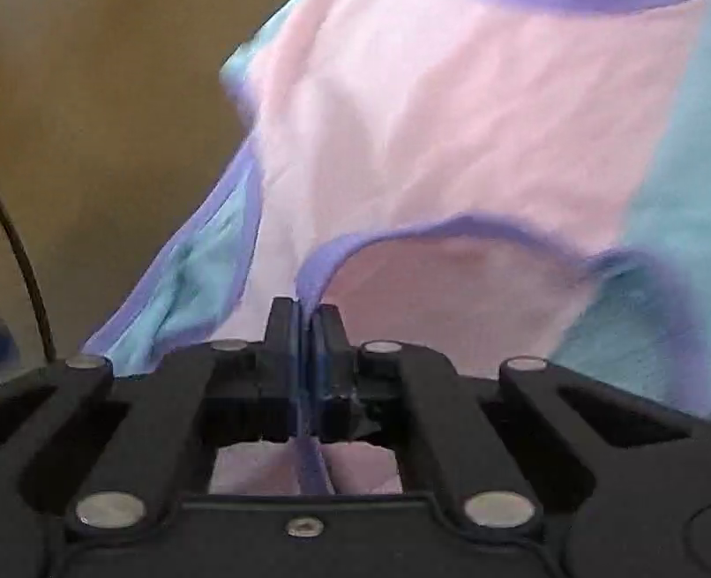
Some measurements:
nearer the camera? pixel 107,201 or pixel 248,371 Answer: pixel 248,371
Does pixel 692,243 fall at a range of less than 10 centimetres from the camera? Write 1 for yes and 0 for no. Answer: 0
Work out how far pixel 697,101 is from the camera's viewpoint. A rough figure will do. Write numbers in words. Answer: twenty-six centimetres
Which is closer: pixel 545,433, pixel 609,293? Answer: pixel 545,433
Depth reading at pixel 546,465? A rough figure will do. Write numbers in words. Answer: eight centimetres
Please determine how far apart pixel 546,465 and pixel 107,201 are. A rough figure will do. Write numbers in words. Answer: thirty centimetres
